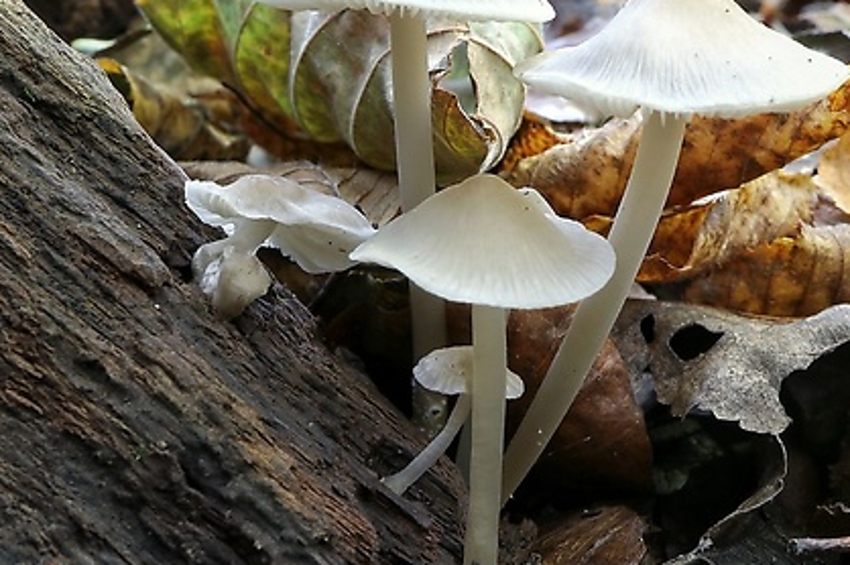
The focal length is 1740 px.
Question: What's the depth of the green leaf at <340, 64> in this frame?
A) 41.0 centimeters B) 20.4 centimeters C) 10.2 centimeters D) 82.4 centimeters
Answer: B

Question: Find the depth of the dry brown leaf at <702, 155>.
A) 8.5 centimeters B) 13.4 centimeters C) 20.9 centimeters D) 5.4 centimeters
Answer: C

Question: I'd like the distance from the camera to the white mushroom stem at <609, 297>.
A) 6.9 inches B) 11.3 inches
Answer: A

